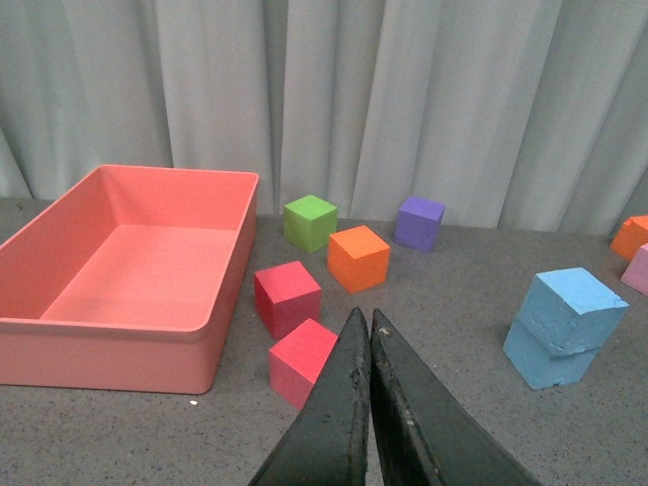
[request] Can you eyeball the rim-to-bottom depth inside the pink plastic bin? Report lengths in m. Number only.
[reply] 0.100
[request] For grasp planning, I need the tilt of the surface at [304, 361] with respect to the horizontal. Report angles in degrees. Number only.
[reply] 1
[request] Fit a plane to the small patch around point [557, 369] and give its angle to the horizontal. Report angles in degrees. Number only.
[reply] 88
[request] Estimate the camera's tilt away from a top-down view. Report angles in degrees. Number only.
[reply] 57
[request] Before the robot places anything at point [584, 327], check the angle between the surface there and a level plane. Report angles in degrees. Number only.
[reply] 90
